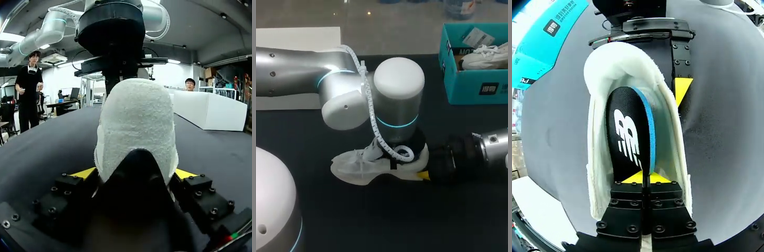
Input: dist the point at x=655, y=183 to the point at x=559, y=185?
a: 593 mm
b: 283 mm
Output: b
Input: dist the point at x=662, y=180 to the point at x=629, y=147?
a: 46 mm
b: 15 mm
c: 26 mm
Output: a
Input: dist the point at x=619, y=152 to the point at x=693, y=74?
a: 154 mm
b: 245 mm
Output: a
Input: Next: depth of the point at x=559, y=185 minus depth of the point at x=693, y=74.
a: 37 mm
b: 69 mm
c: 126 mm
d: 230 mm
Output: b
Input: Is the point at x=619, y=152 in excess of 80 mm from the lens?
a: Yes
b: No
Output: a
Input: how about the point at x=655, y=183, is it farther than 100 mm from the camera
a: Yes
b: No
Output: b
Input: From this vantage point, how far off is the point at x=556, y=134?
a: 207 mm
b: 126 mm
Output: a
